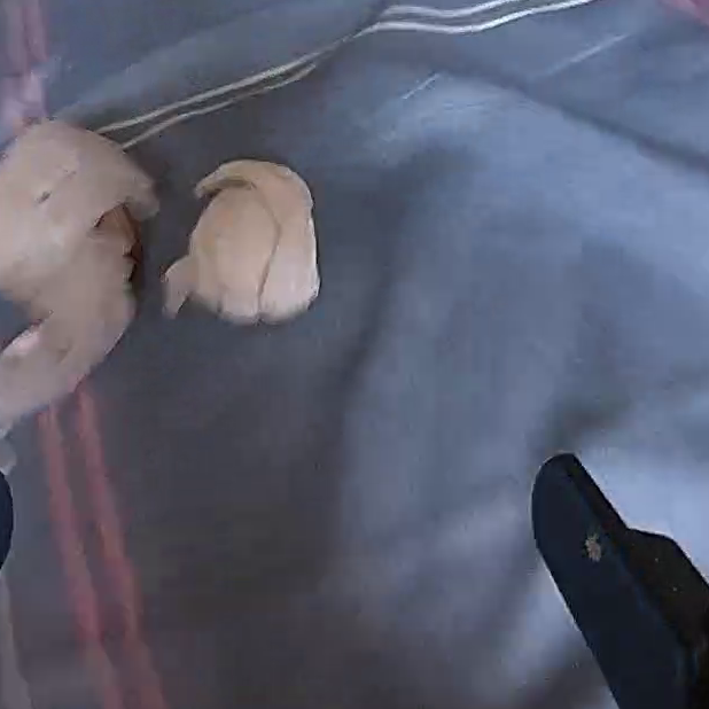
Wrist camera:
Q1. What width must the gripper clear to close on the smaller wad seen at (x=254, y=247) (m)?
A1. 0.043

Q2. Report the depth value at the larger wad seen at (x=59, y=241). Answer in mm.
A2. 220

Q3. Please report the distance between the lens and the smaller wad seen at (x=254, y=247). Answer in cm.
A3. 22.8

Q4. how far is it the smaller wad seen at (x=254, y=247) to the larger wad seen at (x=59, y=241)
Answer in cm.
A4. 6.3

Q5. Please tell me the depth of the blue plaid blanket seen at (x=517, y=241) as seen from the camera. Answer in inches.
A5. 9.1

